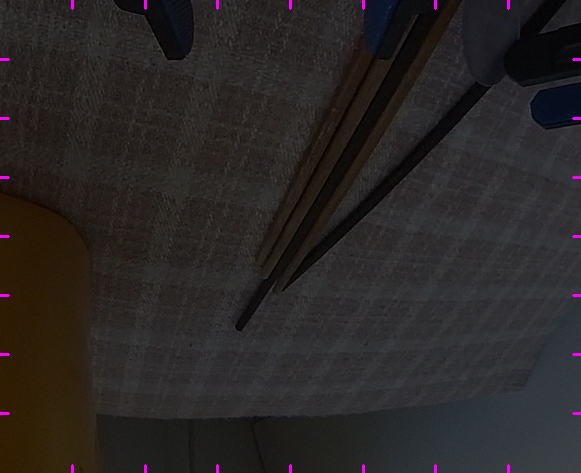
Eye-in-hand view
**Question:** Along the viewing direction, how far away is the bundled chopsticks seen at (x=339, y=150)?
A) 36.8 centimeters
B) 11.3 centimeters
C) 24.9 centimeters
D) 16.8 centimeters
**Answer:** D) 16.8 centimeters

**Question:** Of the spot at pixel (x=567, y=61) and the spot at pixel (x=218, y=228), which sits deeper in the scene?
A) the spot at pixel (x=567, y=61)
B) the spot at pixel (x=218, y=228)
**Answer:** B) the spot at pixel (x=218, y=228)

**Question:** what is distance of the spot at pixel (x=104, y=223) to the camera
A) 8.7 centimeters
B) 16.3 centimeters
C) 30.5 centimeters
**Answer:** B) 16.3 centimeters

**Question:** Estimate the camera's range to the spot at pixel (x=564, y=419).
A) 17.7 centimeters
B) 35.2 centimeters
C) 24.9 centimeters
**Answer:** B) 35.2 centimeters

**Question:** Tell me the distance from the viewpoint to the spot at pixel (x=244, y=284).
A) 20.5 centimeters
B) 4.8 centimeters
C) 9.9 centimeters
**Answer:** A) 20.5 centimeters

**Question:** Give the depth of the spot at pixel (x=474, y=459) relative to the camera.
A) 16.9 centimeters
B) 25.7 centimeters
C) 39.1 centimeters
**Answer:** C) 39.1 centimeters

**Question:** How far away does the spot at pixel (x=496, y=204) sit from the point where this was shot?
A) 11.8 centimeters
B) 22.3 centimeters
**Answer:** B) 22.3 centimeters

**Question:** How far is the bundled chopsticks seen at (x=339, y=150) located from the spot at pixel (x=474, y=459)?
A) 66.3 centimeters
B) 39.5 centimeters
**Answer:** B) 39.5 centimeters

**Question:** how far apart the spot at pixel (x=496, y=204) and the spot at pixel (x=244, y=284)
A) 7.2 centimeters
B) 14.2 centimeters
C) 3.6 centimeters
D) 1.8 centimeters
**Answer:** B) 14.2 centimeters

